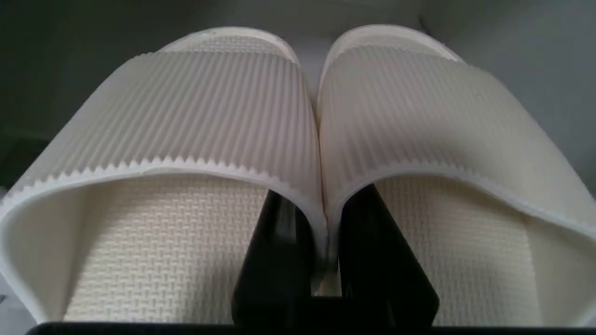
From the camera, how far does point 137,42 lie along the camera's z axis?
281 mm

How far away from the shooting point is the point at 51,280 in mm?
109

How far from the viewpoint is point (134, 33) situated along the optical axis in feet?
0.93

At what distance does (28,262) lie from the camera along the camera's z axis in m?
0.10

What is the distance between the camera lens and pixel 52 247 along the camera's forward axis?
0.353 feet

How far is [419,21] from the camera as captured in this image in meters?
0.30

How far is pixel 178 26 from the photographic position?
0.30 metres

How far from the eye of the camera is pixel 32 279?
101mm
